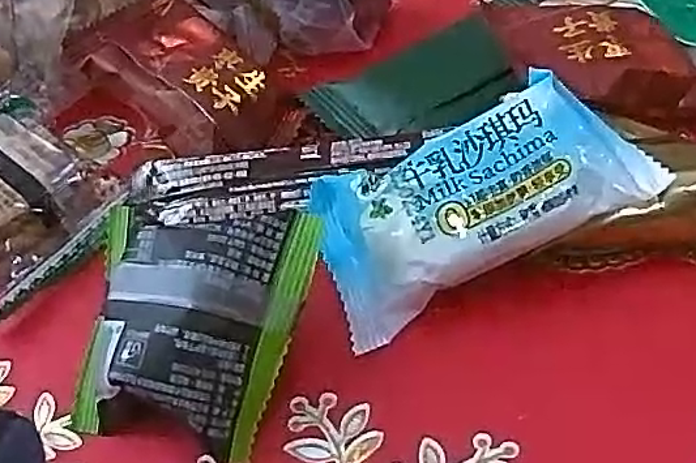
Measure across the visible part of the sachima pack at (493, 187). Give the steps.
Actual span ≈ 8.1 cm
Opposite edges: (330, 275), (610, 125)
Apparent span = sqrt((610 - 330)^2 + (275 - 125)^2) = 318 px
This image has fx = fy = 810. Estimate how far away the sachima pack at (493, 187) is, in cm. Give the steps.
Depth = focal length * actual span / apparent span = 810 * 8.1 / 318 = 20.6 cm
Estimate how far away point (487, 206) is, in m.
0.194
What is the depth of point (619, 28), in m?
0.240
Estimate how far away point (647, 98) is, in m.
0.234
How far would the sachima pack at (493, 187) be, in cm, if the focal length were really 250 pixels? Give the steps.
Depth = focal length * actual span / apparent span = 250 * 8.1 / 318 = 6.4 cm
